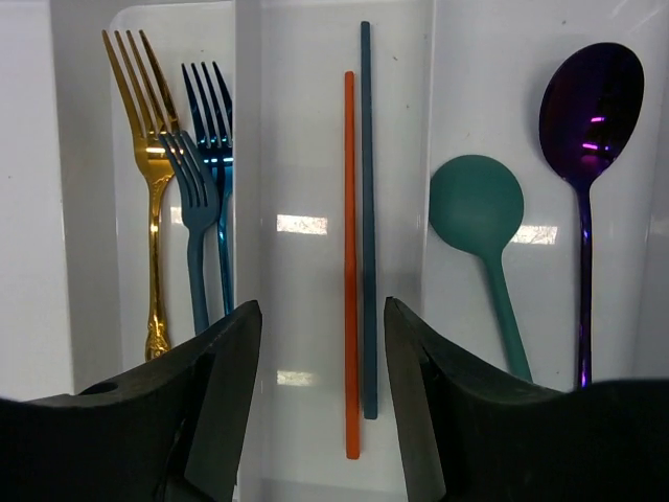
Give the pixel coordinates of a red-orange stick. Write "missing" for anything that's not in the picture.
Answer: (350,261)
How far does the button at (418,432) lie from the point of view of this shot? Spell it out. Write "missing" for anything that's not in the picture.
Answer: missing
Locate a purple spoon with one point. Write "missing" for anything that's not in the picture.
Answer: (586,136)
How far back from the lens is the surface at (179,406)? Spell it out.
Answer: seventy-one millimetres
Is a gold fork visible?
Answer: yes
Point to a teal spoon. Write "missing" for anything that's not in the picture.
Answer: (483,224)
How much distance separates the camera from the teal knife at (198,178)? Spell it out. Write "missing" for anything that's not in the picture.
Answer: missing
